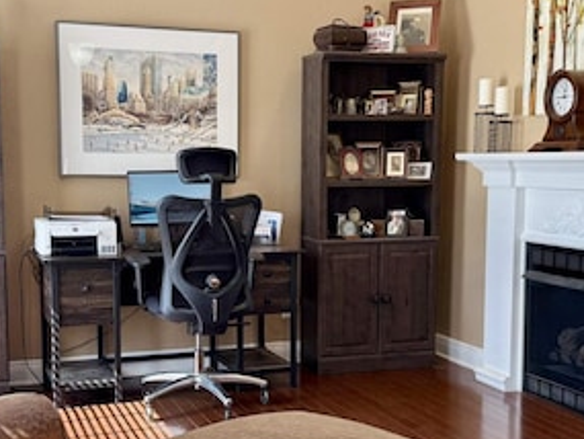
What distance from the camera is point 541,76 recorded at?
4.68 metres

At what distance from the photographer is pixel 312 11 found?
5.37m

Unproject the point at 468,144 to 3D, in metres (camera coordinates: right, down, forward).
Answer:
(1.05, -0.44, 5.42)

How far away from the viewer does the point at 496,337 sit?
482 centimetres

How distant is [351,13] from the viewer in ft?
17.9

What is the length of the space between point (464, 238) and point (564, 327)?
3.50ft

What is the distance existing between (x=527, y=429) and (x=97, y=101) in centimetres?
282

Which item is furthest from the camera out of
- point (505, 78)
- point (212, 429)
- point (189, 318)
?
point (505, 78)

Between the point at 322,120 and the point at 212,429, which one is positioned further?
the point at 322,120

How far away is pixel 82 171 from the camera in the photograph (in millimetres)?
4898

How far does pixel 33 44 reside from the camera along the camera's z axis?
4.79 metres

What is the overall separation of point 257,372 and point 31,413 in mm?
2686

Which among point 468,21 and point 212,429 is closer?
point 212,429

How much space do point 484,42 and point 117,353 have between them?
107 inches

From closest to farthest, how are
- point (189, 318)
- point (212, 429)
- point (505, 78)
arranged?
point (212, 429), point (189, 318), point (505, 78)

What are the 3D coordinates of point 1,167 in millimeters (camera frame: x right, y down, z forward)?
(-1453, -260, 4377)

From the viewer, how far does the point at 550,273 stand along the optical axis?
4542 mm

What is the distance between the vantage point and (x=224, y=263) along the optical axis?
13.8ft

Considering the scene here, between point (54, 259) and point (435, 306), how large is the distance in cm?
232

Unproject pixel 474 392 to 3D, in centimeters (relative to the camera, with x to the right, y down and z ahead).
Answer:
(96, 92, 468)

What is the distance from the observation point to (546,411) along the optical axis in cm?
435

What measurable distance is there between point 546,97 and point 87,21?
8.04ft
